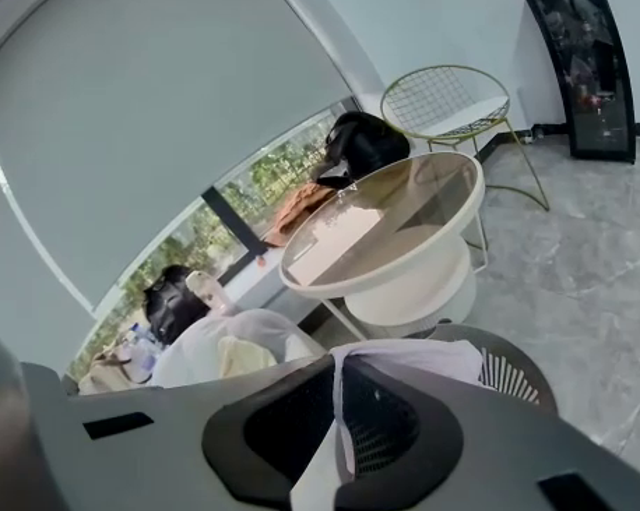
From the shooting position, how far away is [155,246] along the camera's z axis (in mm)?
1079

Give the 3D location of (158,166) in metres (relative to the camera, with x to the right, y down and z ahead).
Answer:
(-0.680, -0.366, 0.742)

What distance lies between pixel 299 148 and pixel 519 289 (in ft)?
4.201

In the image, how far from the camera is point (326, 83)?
0.884 m

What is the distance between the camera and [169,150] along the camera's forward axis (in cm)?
74.2

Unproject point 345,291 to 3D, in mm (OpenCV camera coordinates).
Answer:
(44, 61, 353)

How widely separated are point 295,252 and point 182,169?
2.047ft

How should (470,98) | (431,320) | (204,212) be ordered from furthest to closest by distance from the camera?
(204,212), (470,98), (431,320)

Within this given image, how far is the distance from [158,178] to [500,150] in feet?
6.802

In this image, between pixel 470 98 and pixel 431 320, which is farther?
pixel 470 98

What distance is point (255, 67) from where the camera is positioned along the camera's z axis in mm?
762

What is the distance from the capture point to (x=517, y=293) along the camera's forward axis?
490mm

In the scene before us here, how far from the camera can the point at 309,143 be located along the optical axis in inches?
47.70

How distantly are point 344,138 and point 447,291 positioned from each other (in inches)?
27.36

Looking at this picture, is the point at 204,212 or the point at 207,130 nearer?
the point at 207,130

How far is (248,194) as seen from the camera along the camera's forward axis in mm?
1140

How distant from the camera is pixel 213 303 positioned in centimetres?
81.0

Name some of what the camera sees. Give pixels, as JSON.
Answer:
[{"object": "pale pink fabric garment", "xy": [431, 359]}]
